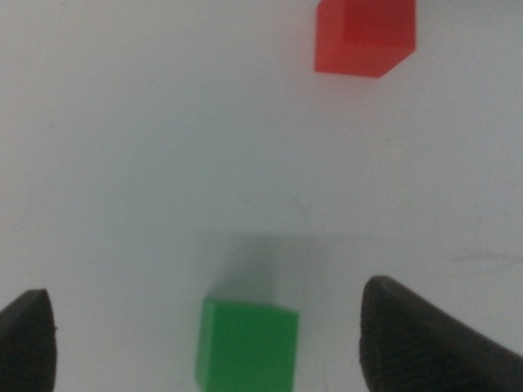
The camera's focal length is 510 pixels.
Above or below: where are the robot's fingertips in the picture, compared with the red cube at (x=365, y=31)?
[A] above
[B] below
[B]
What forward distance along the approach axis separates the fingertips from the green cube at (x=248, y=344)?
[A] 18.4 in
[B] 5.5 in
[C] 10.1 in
[B]
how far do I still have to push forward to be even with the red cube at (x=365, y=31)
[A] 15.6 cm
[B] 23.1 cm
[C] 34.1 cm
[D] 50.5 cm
[B]
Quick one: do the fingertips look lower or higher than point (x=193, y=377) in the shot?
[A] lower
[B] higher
[B]
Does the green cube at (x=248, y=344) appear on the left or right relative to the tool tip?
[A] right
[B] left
[A]
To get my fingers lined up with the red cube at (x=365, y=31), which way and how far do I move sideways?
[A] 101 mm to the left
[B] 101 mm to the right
[B]
